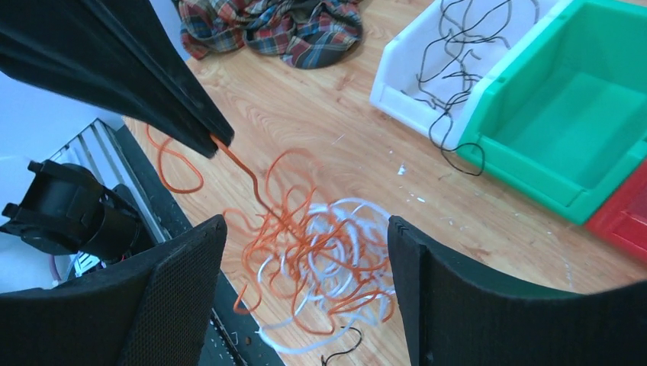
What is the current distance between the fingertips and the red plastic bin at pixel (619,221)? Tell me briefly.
Close to 24.7 cm.
